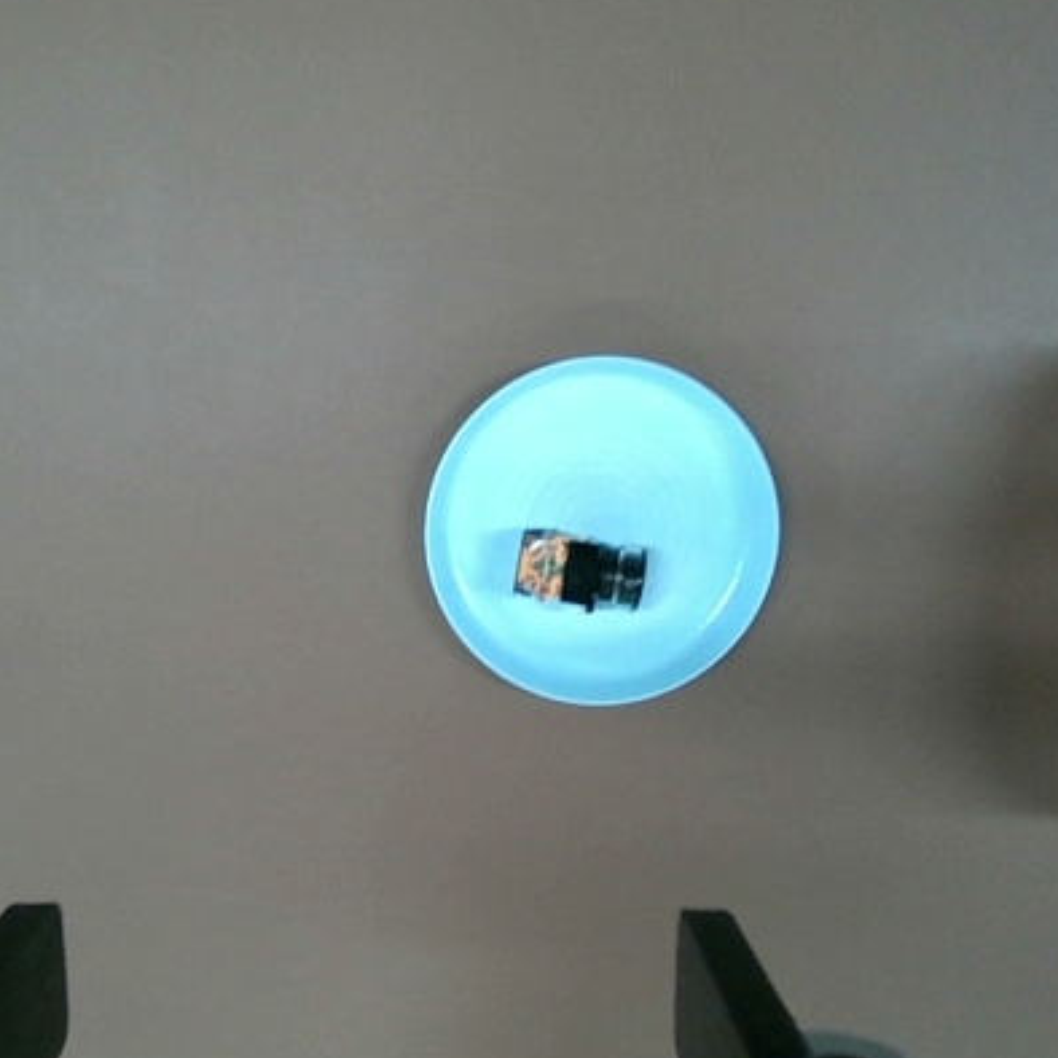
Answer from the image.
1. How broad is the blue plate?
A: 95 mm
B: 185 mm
B
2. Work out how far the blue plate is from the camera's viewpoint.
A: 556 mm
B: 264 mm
A
